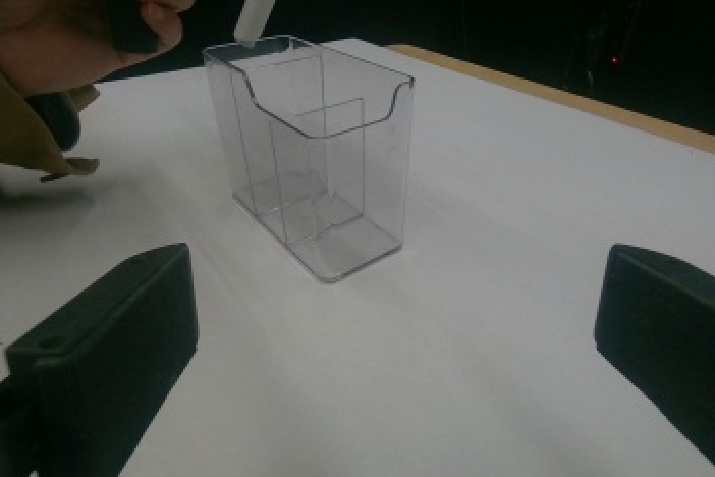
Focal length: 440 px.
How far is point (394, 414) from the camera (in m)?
0.182
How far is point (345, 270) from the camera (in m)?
0.250
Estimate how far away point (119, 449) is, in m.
0.062
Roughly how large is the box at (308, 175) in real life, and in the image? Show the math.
Real span ≈ 13.8 cm
Opposite edges: (308, 43), (308, 268)
Span in the image = 268 − 43 = 225 px
